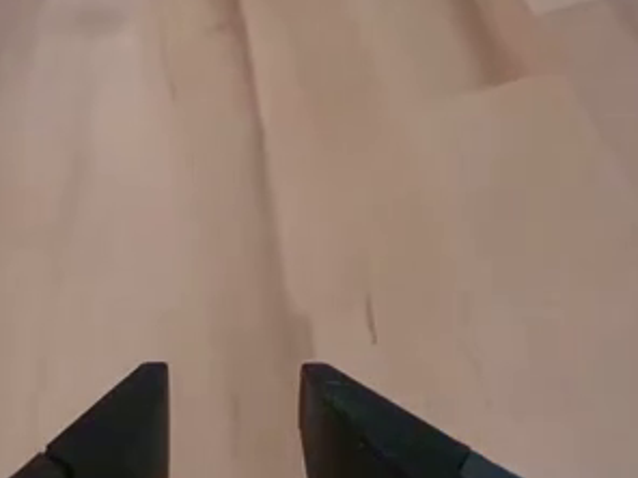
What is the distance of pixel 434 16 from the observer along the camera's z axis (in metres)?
0.258

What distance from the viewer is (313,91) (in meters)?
0.248

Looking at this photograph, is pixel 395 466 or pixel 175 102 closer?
pixel 395 466

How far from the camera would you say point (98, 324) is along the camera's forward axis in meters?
0.206

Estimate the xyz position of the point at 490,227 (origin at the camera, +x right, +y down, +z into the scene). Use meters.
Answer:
(0.045, -0.003, 0.202)

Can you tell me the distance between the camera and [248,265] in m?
0.209

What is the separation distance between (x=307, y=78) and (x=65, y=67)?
0.365 feet

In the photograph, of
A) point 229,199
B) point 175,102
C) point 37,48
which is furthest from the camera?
point 37,48

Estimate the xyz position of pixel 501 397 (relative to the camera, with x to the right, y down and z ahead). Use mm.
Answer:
(41, 37, 173)

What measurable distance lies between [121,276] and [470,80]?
0.126m

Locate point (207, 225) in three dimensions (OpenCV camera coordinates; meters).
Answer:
(-0.036, -0.004, 0.221)

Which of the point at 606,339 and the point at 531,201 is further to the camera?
the point at 531,201

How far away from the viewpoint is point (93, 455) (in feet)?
0.226

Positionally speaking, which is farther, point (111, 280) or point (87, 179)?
point (87, 179)

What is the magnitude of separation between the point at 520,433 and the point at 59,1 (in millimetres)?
279

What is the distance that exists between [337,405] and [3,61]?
0.920ft

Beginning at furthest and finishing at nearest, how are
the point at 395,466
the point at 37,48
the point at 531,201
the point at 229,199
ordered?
1. the point at 37,48
2. the point at 229,199
3. the point at 531,201
4. the point at 395,466

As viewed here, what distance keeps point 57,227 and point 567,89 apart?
0.168 meters

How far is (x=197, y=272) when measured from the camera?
21.1 cm

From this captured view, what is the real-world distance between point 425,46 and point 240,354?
126mm

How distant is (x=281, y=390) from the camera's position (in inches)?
7.19

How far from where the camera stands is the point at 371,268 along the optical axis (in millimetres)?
201

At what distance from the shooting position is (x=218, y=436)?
0.178 m
